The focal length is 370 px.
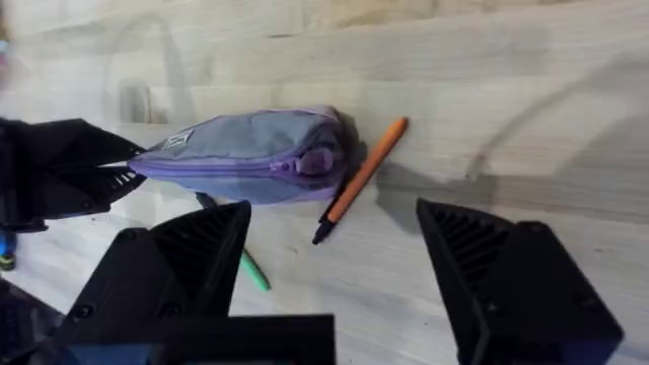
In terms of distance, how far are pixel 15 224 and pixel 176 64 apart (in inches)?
8.99

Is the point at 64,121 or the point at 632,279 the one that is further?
the point at 64,121

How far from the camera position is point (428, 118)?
28.9cm

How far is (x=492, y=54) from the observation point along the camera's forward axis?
0.261 m

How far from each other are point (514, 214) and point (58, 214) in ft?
1.240

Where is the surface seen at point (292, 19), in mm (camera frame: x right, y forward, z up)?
(-34, 344, 146)

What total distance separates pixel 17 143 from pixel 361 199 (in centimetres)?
30.5

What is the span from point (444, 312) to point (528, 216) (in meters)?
0.104

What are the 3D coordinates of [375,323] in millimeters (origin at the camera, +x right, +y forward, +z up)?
(42, 338, -134)

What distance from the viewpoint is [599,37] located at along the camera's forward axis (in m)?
0.228

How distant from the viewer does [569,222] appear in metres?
0.248

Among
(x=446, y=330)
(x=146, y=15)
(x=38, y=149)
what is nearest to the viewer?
(x=446, y=330)

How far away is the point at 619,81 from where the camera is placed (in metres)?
0.226

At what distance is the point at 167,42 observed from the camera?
440mm

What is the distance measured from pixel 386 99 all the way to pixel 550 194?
138mm

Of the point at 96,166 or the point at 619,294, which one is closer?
the point at 619,294

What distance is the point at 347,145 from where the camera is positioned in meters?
0.330

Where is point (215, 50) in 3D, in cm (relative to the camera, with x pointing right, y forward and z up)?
(-12.2, 40.0, 13.7)

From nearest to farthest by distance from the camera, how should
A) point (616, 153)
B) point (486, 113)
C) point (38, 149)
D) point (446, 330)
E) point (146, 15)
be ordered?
point (616, 153) → point (486, 113) → point (446, 330) → point (38, 149) → point (146, 15)

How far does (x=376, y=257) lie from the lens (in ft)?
1.077

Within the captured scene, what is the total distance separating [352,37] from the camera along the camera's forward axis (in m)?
0.315

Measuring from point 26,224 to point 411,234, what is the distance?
0.335 metres
